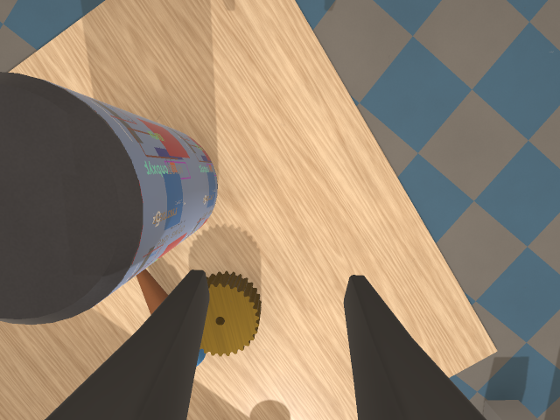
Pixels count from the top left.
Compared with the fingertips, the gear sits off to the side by 2.8 cm to the left.
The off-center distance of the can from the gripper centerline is 5.2 cm to the left.
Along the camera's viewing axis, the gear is 17.7 cm out.
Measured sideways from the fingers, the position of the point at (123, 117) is 5.2 cm to the left.
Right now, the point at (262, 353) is 12.8 cm from the gripper tips.
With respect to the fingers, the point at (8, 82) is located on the left.
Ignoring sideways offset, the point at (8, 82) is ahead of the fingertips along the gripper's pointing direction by 1.3 cm.
